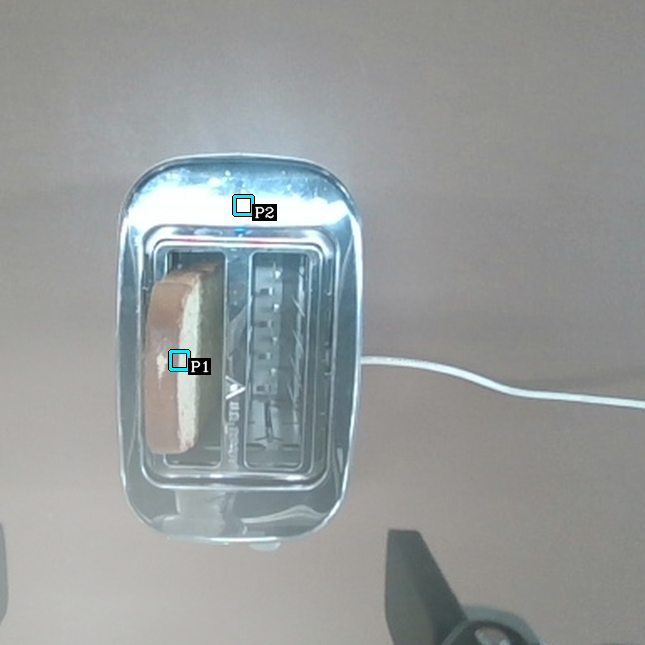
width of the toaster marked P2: 0.153 metres.
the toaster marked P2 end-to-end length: 0.248 metres.
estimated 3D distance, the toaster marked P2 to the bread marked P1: 0.103 metres.
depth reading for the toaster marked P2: 0.392 metres.
